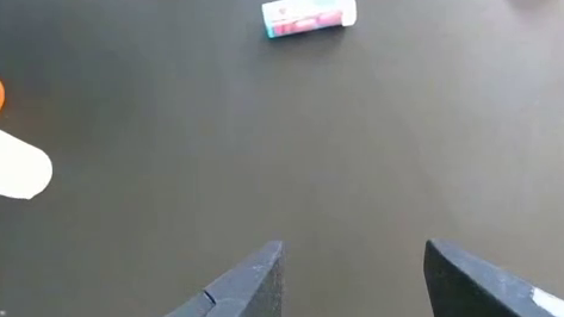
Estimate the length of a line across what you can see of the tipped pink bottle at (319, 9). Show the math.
Actual size ~ 6.4 cm
Opposite edges: (264, 20), (355, 2)
Apparent size = sqrt((355 - 264)**2 + (20 - 2)**2) = 93 px
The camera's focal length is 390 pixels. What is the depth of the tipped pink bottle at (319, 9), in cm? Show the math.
Distance = focal length * actual size / apparent size = 390 * 6.4 / 93 = 26.8 cm
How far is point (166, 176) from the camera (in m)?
0.251
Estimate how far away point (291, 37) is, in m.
0.280
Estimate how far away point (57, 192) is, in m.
0.241
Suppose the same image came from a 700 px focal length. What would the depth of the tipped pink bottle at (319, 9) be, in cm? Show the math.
Distance = focal length * actual size / apparent size = 700 * 6.4 / 93 = 48.2 cm
